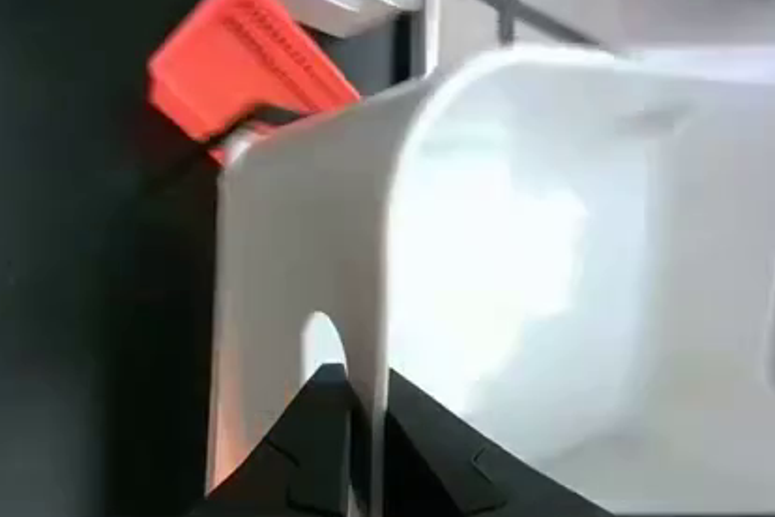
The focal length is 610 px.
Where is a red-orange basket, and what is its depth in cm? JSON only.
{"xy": [236, 60], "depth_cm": 47.2}
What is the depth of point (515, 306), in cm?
21.0
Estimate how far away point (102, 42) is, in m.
0.436
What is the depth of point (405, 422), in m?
0.081
